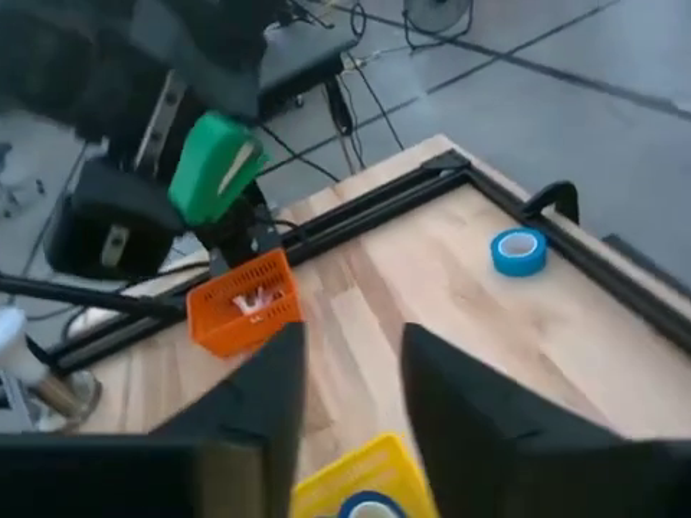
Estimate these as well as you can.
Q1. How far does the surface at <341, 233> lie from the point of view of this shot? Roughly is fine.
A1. Close to 73 centimeters.

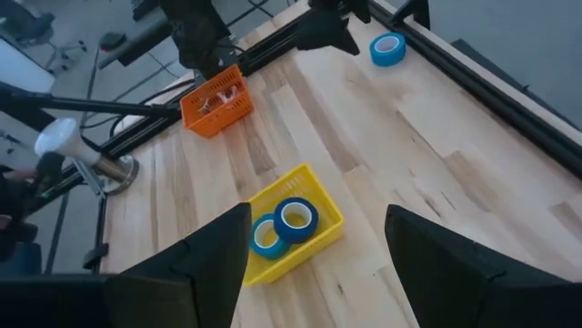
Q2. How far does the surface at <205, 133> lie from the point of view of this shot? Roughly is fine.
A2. Close to 63 centimeters.

